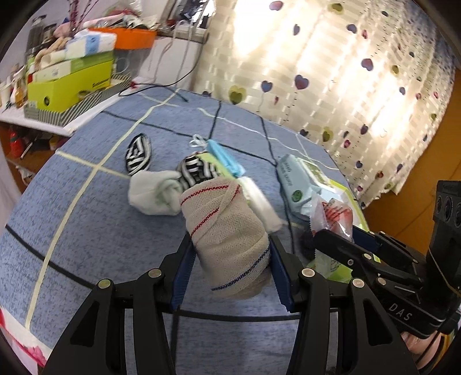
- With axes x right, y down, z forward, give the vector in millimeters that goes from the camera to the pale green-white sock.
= -82, 3, 188
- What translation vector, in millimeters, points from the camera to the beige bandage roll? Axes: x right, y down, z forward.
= -1, 21, 97
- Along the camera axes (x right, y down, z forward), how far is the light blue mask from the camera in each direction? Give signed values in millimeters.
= -7, -58, 296
